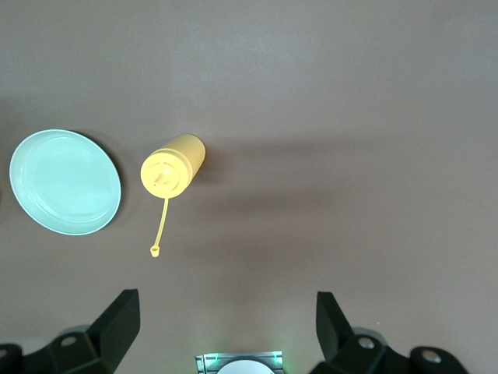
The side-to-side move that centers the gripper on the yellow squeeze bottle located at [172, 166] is nine centimetres left.
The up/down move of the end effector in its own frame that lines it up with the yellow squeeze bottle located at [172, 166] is six centimetres up.
